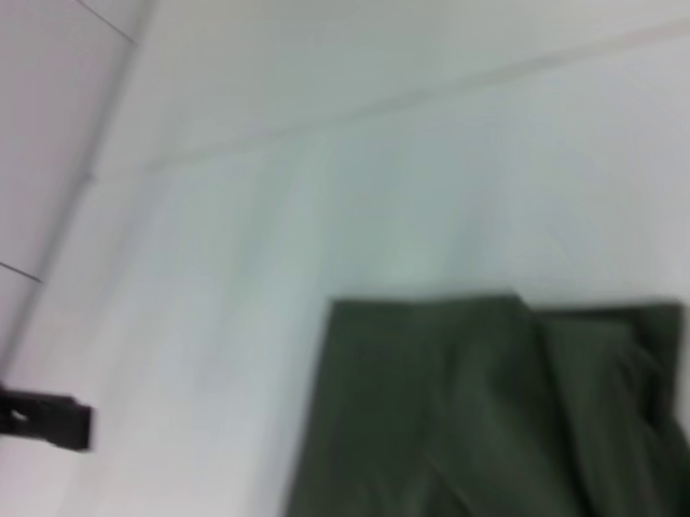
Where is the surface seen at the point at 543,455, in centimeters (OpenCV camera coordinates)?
(9.4, 9.5, 32.3)

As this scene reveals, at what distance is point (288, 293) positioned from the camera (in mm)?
519

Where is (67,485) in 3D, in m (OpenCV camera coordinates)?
(-0.273, 0.216, 0.634)

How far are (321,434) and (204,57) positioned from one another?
20.72 inches

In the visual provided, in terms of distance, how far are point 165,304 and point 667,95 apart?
1.551 ft

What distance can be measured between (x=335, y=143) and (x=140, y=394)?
0.295 metres

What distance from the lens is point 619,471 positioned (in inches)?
11.82

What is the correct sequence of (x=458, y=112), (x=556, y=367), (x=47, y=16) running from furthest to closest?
(x=47, y=16) > (x=458, y=112) > (x=556, y=367)

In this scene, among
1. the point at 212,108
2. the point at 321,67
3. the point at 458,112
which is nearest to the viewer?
the point at 458,112

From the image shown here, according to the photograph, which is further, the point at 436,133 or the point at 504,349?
the point at 436,133

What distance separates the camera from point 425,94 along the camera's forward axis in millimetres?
503

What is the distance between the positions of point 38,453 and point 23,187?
383 millimetres

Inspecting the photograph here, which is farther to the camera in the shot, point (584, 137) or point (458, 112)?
point (458, 112)

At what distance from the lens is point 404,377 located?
413 mm

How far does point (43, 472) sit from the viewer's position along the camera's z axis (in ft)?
2.205

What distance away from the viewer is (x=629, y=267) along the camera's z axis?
1.141 ft

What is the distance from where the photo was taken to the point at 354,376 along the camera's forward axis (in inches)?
17.40

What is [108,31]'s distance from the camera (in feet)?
3.253

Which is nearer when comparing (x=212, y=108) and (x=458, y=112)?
(x=458, y=112)

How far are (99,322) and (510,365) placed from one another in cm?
50.7

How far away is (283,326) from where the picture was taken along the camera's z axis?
50.8 centimetres

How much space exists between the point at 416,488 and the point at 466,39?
32.6cm

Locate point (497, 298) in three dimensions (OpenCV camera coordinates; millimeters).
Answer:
(87, 23, 391)
